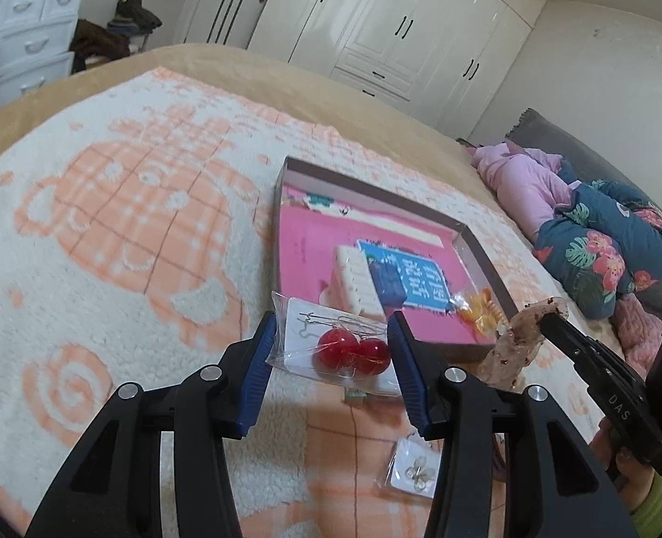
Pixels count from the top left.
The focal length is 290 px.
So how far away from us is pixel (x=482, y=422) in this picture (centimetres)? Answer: It's 5.5 cm away.
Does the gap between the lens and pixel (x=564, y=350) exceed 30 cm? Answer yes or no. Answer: no
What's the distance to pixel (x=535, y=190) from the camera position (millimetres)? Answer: I'd estimate 776 mm.
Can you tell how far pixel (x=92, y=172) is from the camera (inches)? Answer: Maybe 8.1 in.
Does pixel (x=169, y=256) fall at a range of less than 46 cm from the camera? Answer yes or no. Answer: yes
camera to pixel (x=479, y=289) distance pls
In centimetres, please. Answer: I'd estimate 37.3 cm.
